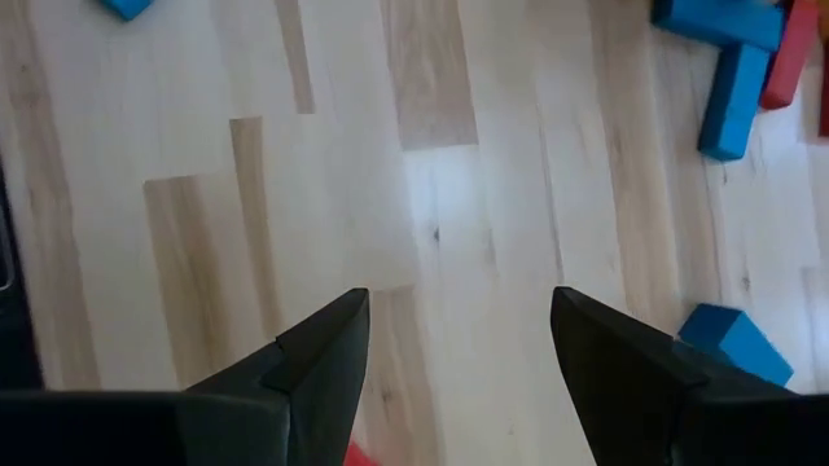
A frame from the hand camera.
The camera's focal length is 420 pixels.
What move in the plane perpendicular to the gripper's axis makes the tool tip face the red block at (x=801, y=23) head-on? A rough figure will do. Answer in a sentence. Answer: To point right at the red block at (x=801, y=23), I need to shift 254mm to the right and 92mm up.
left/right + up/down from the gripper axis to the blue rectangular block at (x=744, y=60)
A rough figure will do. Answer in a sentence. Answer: The end effector points straight at the blue rectangular block at (x=744, y=60) after shifting 205mm to the right and 68mm up.
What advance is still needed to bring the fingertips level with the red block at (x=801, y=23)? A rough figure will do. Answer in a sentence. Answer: The approach-axis offset between the TCP and the red block at (x=801, y=23) is 227mm.
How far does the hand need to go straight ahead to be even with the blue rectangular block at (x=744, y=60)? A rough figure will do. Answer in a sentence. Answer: The blue rectangular block at (x=744, y=60) lies ahead of the gripper tips, along the gripper axis, by 205mm.
